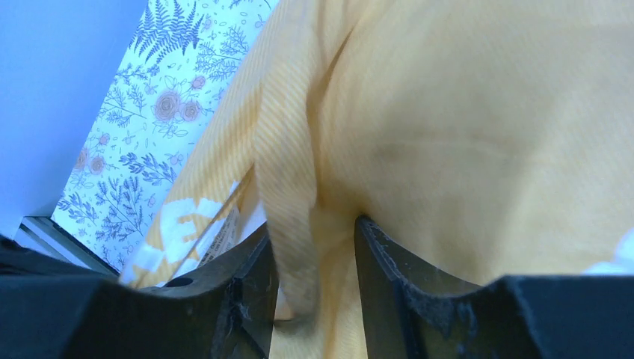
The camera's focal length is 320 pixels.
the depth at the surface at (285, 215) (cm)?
12.8 cm.
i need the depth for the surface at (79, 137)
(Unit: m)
0.511 m.
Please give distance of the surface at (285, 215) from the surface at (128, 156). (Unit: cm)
40.6 cm.
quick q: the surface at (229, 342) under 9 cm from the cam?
Yes.
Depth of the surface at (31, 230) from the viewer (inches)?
19.2 in.
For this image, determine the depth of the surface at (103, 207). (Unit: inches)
17.6 in.
